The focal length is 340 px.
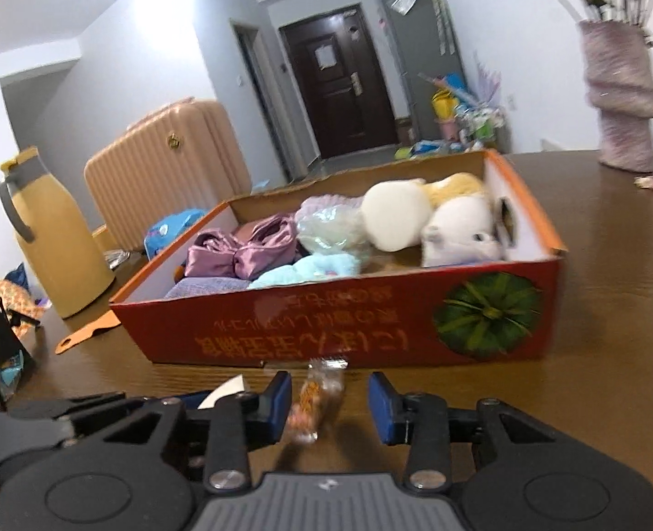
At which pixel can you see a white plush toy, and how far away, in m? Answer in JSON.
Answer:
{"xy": [461, 233], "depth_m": 0.238}

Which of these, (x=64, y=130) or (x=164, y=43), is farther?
(x=64, y=130)

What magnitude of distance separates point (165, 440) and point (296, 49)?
196.55 inches

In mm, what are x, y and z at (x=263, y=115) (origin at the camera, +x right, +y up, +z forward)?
(-656, 1592, 3333)

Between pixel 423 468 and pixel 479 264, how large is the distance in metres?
0.11

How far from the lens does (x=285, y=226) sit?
0.33 m

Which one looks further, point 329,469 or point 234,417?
point 329,469

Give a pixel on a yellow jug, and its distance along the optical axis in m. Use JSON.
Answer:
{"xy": [58, 243], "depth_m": 0.445}

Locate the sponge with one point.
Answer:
(227,392)

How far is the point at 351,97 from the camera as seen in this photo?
4238 mm

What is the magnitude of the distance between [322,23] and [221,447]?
4970 millimetres

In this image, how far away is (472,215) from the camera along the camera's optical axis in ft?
0.82

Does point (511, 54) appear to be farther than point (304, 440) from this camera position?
Yes

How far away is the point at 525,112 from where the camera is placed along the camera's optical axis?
1.31 metres

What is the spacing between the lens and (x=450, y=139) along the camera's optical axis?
7.841ft

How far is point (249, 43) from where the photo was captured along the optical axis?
328.1cm

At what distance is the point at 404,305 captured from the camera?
0.555 feet

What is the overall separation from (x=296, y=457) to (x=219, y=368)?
0.11 meters

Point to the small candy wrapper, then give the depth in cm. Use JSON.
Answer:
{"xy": [314, 398], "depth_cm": 17.9}

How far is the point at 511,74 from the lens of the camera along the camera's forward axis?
1326mm

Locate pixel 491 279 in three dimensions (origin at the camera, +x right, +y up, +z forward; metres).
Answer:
(0.078, -0.005, 0.147)
